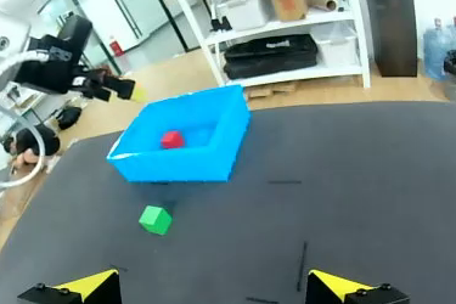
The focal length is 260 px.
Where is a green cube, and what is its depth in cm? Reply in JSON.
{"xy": [156, 219], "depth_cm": 35.4}
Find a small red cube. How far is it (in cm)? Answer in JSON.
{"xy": [172, 139], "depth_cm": 46.6}
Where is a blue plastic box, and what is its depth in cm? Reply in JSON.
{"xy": [209, 118], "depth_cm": 49.6}
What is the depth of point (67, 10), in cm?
311.4
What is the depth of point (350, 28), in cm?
142.5
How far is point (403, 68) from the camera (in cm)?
140.2
